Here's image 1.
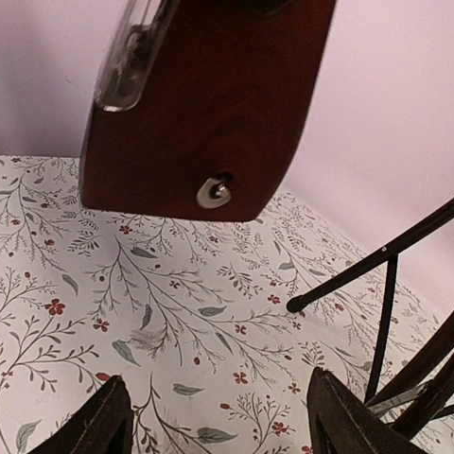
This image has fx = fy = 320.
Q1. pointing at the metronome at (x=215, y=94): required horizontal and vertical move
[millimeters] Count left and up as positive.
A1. (1, 83)

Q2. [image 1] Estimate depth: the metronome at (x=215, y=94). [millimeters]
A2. 111

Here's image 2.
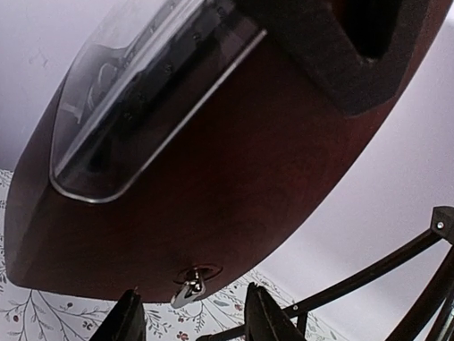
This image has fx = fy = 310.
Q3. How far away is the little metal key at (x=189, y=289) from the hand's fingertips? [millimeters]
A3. 11

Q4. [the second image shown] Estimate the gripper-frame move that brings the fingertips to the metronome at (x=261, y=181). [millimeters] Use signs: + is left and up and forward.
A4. (-17, 45, 3)

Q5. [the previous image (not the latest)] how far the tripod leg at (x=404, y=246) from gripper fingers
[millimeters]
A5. 212

